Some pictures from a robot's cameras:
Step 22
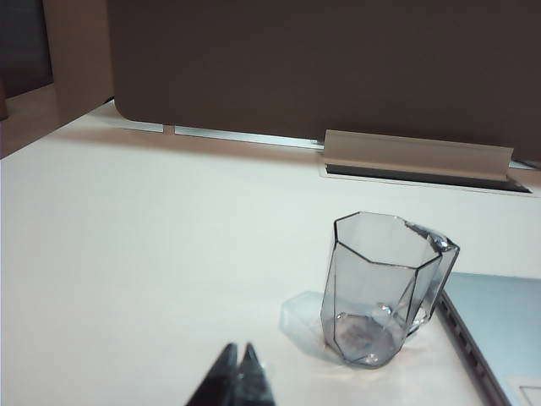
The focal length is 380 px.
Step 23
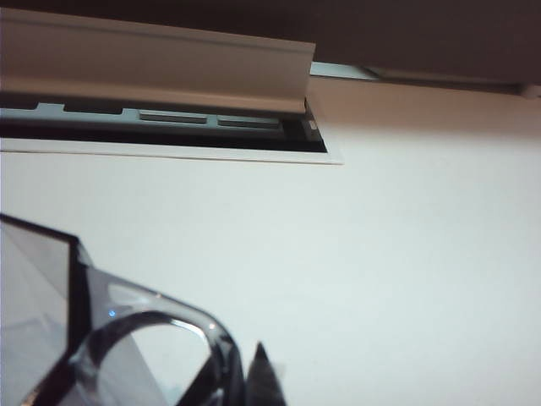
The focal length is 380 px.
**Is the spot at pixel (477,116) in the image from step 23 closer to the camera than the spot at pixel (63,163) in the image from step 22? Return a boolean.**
True

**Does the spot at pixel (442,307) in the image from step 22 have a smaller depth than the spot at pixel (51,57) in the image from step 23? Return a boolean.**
False

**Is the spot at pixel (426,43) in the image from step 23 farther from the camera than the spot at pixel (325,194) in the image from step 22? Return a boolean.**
False

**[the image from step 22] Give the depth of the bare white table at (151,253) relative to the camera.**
41.4cm

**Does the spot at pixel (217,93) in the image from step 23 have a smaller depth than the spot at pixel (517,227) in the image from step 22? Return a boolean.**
True

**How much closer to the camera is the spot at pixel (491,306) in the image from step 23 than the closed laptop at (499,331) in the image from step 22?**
7.8cm

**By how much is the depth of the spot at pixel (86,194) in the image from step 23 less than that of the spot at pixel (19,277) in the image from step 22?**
10.7cm

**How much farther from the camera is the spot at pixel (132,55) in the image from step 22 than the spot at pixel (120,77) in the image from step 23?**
37.3cm

